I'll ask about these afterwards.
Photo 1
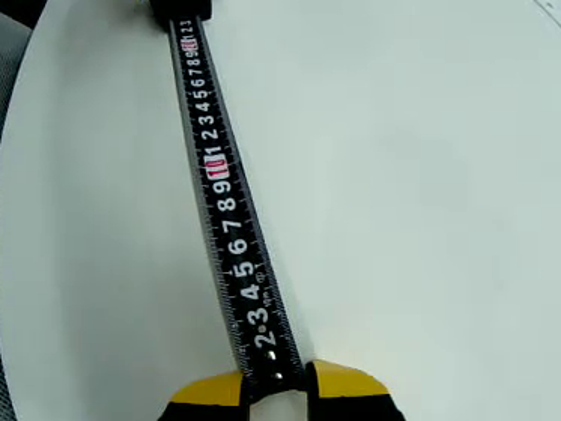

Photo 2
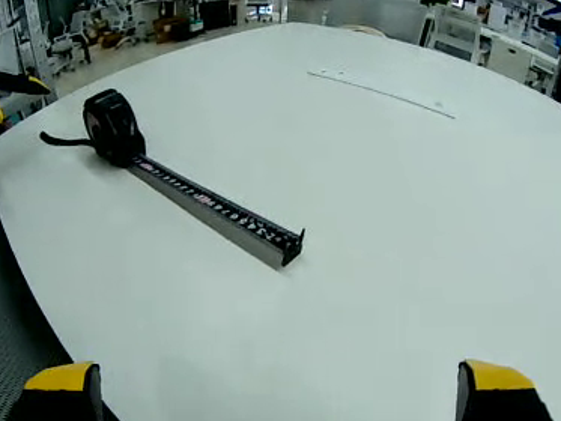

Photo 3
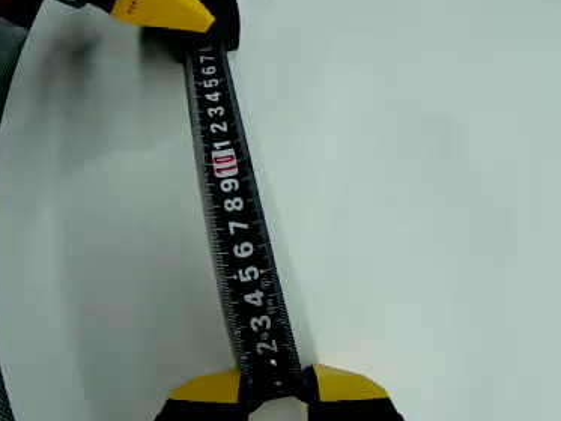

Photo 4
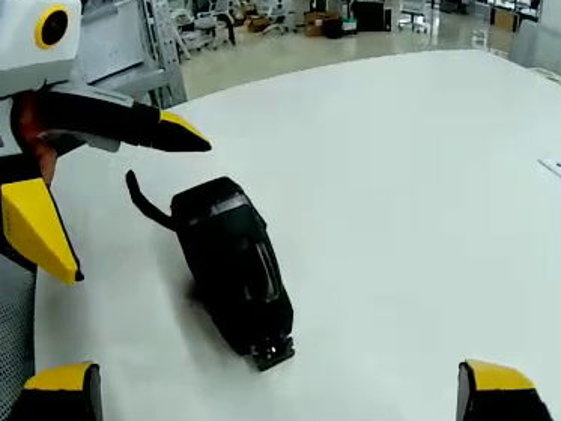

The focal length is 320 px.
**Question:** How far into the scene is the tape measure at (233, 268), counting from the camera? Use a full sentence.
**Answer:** The camera depth at the tape measure at (233, 268) is 15.9 centimetres.

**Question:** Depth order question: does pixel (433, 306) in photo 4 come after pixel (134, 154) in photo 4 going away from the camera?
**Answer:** no

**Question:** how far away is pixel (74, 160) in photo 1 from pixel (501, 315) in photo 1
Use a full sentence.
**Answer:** Pixel (501, 315) in photo 1 and pixel (74, 160) in photo 1 sit about 25.8 centimetres from each other.

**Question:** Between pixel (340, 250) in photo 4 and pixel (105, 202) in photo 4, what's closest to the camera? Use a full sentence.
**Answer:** For pixel (340, 250) in photo 4 versus pixel (105, 202) in photo 4, closer to the camera is pixel (340, 250) in photo 4.

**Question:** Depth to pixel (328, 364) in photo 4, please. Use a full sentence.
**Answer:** Pixel (328, 364) in photo 4 has a depth from the camera of 17.4 centimetres.

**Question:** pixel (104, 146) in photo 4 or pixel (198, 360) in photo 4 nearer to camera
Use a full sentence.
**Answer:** Of pixel (198, 360) in photo 4 and pixel (104, 146) in photo 4, the one nearer the lens is pixel (198, 360) in photo 4.

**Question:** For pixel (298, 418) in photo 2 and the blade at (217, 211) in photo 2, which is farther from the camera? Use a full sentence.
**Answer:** Between pixel (298, 418) in photo 2 and the blade at (217, 211) in photo 2, the more distant from the lens is the blade at (217, 211) in photo 2.

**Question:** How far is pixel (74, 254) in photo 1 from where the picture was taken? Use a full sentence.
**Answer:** The camera is separated from pixel (74, 254) in photo 1 by 14.7 centimetres.

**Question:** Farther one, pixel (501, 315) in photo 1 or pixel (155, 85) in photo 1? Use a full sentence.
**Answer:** Of pixel (501, 315) in photo 1 and pixel (155, 85) in photo 1, the one with the larger depth is pixel (155, 85) in photo 1.

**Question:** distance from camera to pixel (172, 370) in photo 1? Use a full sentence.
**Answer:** Along the camera's viewing axis, pixel (172, 370) in photo 1 is 12.6 centimetres out.

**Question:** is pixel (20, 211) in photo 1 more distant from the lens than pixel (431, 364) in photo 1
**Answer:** yes

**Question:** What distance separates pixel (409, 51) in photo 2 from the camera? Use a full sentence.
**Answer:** The z-distance from the camera to pixel (409, 51) in photo 2 is 84.1 centimetres.

